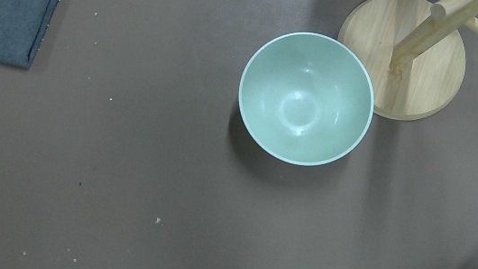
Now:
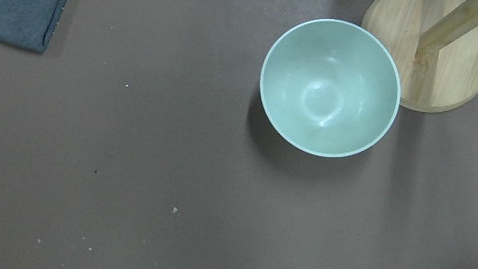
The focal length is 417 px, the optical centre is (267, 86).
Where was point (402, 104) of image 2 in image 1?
[377, 112]
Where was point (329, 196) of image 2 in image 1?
[309, 203]
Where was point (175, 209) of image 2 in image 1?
[158, 220]
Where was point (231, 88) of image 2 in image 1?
[212, 100]
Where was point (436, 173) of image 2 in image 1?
[412, 179]
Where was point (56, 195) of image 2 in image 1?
[41, 207]
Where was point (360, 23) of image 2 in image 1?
[336, 35]
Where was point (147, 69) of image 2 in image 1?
[130, 83]
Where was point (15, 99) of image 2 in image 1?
[1, 114]
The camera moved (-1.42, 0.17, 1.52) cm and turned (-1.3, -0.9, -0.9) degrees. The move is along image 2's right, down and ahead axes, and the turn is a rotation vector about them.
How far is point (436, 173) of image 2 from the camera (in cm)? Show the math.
Match in image 1: (412, 179)
Lens distortion: small
Corrected for the turn = (412, 179) rotated by (1.3, 0.9, 0.9) degrees = (417, 172)
Shift in x = 417 - 436 = -19 px
Pixels from centre = 417 - 267 = 150 px
Depth = (focal length * move right - pixels from centre * move ahead) / shift = (417 * (-1.42) - 150 * 1.52) / (-19) = (-592.14 - 228) / (-19) = -820.14 / (-19) = 43.2 cm
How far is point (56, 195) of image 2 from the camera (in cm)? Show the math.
Match in image 1: (41, 207)
Lens distortion: small
Corrected for the turn = (41, 207) rotated by (1.3, 0.9, 0.9) degrees = (49, 192)
Shift in x = 49 - 56 = -7 px, too small to triangulate
Depth ≈ 41.5 cm
